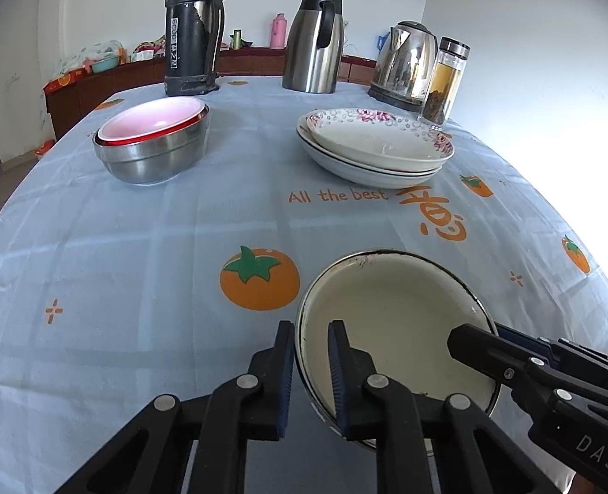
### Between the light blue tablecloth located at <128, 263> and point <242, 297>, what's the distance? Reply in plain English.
Just about 9 cm.

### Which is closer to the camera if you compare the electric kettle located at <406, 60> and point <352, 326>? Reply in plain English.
Point <352, 326> is nearer the lens.

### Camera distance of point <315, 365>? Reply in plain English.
I'd say 11 cm.

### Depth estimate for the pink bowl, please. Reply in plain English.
It's roughly 25 cm from the lens.

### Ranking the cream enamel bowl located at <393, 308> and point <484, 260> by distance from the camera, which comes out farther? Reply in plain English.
Point <484, 260> is further away.

